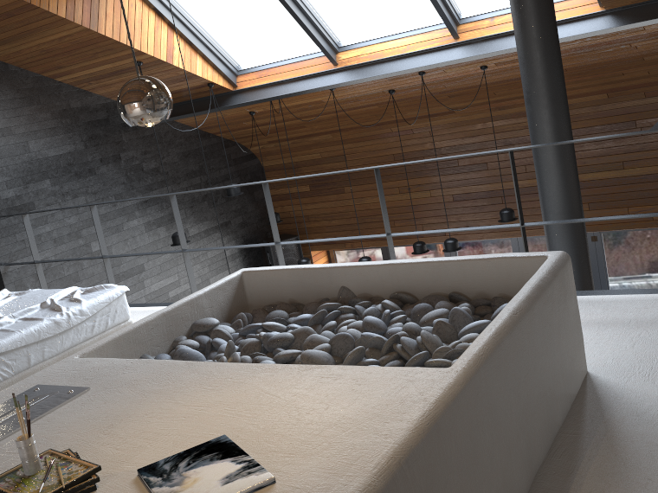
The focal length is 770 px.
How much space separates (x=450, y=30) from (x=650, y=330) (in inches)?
156

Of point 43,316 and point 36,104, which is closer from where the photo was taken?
point 43,316

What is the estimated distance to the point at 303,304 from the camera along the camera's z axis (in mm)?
4174

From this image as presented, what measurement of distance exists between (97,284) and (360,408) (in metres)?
6.72

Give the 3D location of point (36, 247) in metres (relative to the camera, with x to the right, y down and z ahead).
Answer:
(-2.77, 0.01, 7.22)

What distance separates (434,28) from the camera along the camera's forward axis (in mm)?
7224

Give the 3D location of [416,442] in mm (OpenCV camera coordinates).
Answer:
(226, 505, 2007)

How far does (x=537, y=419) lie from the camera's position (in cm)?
285

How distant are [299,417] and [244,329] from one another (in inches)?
62.1

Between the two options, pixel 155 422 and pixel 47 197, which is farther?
pixel 47 197

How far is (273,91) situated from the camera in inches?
323

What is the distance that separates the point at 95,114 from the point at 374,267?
5654 millimetres

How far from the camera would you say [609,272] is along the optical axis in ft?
31.7

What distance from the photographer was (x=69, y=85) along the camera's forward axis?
8.21m

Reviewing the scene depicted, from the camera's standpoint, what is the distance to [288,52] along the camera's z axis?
806cm

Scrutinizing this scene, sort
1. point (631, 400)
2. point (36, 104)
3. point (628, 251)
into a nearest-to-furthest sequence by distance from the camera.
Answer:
point (631, 400) → point (36, 104) → point (628, 251)

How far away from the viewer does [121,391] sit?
2754 millimetres

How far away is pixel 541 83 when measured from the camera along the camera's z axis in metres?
5.16

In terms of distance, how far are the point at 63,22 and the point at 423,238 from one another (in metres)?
5.45

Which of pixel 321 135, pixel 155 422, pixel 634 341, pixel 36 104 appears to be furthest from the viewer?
pixel 321 135

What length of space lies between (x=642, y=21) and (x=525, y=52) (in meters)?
1.70

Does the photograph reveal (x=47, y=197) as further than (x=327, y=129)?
No

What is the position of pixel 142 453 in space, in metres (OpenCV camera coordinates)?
(-0.54, 0.59, 2.21)
